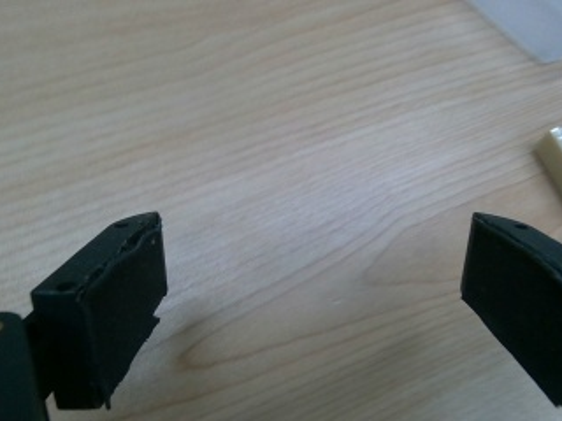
I want to know how far the surface at (427, 58) is from the camera. (Unit: centimeters) Digits only.
17.3
Camera-to-surface at (324, 327) range in centimeters? Digits only.
11.2
From where this photo was taken, how far away is the surface at (309, 342) in centimeters? Digits only.
11.0
Which of these is closer to the viewer: the surface at (288, 81) or the surface at (115, 251)?
surface at (115, 251)
Let me know the depth of the surface at (338, 92). (Unit: centimeters) Digits only.
16.1
Are the camera and the surface at (462, 37) separated by more than 10 cm?
yes
